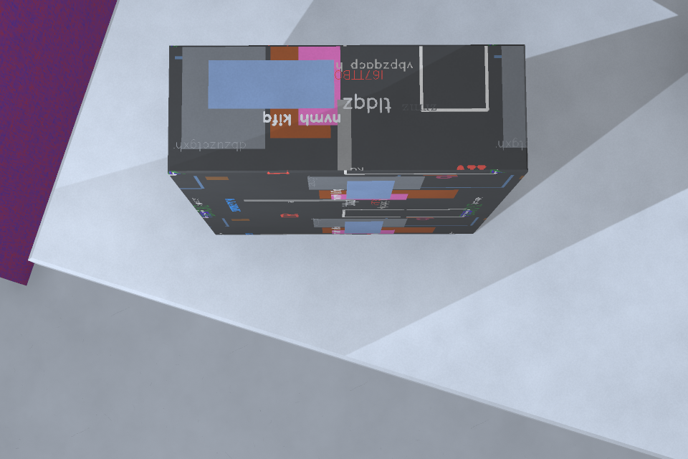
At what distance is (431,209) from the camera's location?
2.073 feet

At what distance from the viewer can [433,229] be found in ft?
2.33

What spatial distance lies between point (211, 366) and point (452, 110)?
1100mm

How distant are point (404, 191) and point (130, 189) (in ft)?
0.72

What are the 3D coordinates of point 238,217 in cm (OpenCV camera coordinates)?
(-5.5, -0.6, 66.0)

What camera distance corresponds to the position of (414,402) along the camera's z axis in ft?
5.18

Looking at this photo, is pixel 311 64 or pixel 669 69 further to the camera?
pixel 669 69

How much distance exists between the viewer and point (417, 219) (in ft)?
2.19

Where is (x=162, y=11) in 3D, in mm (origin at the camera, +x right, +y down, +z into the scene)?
(-107, -128, 750)

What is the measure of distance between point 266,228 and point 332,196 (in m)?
0.12

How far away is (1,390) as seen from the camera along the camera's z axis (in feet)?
5.18

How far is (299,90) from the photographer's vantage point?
1.730ft

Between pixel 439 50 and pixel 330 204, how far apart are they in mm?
116

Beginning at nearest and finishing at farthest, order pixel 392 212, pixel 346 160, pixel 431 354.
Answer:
pixel 346 160, pixel 392 212, pixel 431 354

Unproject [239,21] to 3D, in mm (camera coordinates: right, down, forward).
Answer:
(-61, -123, 750)

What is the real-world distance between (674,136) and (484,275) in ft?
0.45

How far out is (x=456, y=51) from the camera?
0.53 m

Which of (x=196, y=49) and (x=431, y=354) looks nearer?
(x=196, y=49)

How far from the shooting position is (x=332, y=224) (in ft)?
2.27

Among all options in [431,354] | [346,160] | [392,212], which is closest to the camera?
[346,160]

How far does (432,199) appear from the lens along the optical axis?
60.1 centimetres

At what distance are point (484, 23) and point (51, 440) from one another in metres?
1.01

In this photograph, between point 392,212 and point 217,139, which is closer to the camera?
point 217,139
